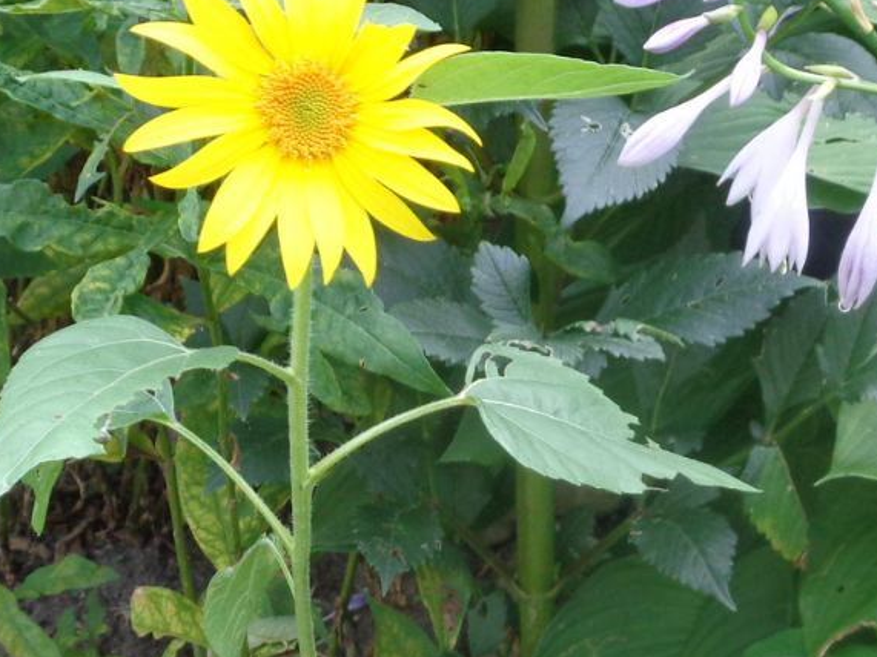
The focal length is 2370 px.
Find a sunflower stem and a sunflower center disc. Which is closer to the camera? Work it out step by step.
Sunflower stem: at (304, 508), depth ≈ 83.7 cm
Sunflower center disc: at (307, 109), depth ≈ 73.5 cm
Compare the depths: 73.5 < 83.7
Closer to the camera: sunflower center disc
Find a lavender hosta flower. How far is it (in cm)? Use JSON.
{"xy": [868, 229], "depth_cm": 80.7}
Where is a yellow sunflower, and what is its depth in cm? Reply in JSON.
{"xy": [295, 114], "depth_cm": 73.7}
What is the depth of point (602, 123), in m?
0.918
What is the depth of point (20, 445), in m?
0.713
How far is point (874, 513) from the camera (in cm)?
104.0
